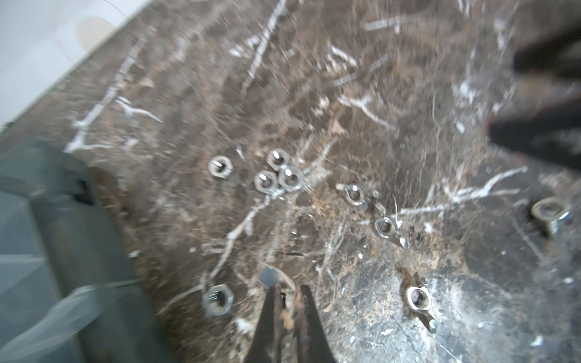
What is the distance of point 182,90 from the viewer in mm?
253

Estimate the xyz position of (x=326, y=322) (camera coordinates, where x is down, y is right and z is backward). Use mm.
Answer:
(111, 32, -169)

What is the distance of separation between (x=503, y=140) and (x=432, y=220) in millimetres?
114

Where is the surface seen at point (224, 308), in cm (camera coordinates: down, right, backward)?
(10.0, -5.3, -17.0)

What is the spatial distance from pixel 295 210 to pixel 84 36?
39.4 centimetres

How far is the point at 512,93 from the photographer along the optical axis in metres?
0.23

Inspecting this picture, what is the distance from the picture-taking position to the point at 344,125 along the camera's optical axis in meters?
0.23

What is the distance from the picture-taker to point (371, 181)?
0.670 ft

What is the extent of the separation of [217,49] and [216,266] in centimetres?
25.3

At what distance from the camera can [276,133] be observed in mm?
227

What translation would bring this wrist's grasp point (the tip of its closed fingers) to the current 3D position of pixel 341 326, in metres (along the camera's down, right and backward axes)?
(0.063, 0.044, -0.073)

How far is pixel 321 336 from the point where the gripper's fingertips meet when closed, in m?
0.03

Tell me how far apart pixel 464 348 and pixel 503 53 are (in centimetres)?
30.5

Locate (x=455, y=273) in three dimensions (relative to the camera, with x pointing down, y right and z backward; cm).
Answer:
(7.6, 14.5, -17.6)

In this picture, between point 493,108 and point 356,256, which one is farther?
point 493,108

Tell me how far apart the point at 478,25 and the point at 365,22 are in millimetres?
142

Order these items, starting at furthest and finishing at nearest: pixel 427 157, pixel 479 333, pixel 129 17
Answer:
pixel 129 17
pixel 427 157
pixel 479 333

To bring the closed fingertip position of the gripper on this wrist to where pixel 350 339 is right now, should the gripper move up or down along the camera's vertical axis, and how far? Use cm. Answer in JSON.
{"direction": "down", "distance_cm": 7.1}

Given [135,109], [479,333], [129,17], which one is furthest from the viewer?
[129,17]

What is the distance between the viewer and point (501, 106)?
0.22 m

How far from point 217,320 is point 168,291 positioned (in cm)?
5.2

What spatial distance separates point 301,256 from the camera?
0.610 feet

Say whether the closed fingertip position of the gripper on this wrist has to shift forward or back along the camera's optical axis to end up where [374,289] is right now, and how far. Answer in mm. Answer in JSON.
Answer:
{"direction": "forward", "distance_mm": 80}

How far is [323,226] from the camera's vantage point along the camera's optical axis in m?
0.19

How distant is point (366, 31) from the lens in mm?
267

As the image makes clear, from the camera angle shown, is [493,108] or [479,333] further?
[493,108]
